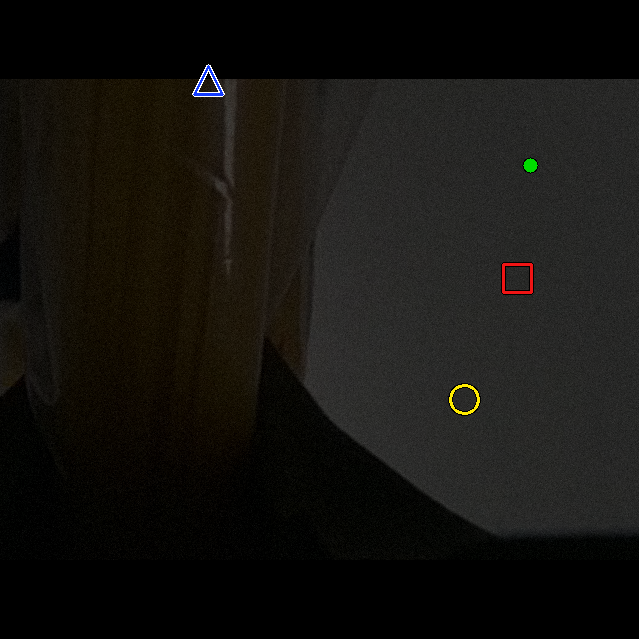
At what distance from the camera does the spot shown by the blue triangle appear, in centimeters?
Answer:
8.5
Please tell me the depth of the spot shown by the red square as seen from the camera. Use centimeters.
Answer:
44.3
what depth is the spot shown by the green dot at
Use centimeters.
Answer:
43.8
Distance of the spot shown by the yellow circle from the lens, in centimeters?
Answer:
43.8
